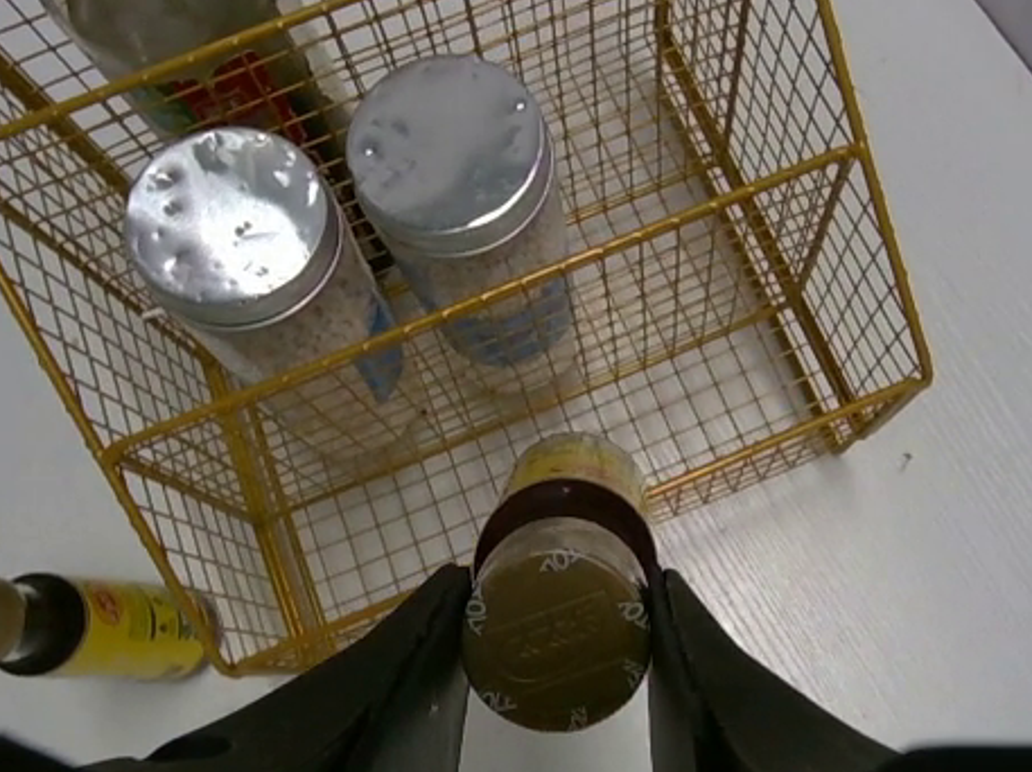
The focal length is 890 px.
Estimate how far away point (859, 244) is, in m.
0.431
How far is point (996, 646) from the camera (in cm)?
39.4
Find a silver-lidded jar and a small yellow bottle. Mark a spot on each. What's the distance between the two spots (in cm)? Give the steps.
Silver-lidded jar: at (450, 143), depth ~ 24.9 cm
Small yellow bottle: at (39, 624), depth ~ 29.2 cm
Gap in the image plane ~ 20.3 cm
Depth gap = 29.2 - 24.9 = 4.3 cm
Distance = sqrt(gap in the image plane**2 + depth gap**2) = sqrt(20.3**2 + 4.3**2) = 20.8 cm
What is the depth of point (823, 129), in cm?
44.5
